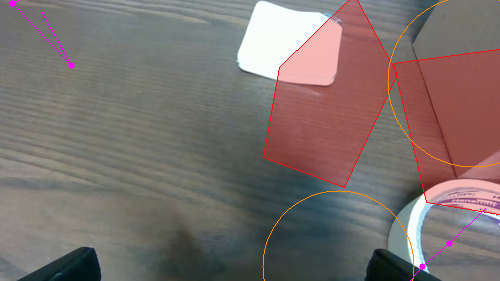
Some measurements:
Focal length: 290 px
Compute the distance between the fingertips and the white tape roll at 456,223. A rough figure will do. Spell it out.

one hundred sixty-eight millimetres

